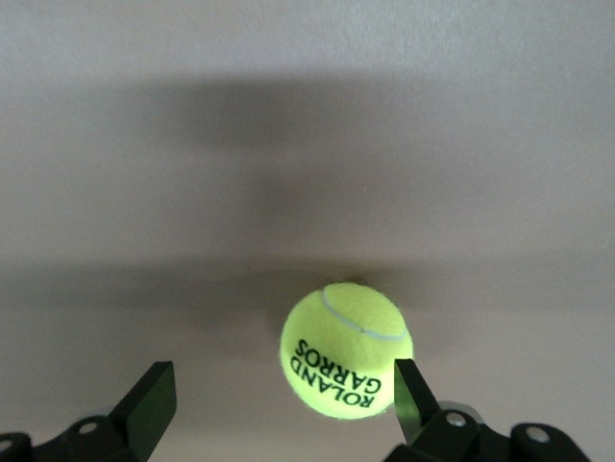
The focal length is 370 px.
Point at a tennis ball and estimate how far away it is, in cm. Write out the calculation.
Position in the image: (344, 334)
Opposite edges: (317, 410), (372, 288)
Size in pixels = sqrt((372 - 317)**2 + (410 - 288)**2) = 134 px
Real size ~ 6.6 cm
Depth = focal length * real size / size in pixels = 370 * 6.6 / 134 = 18.2 cm
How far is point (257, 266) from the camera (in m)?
0.216
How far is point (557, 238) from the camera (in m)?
0.197
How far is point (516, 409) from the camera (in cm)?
24.6
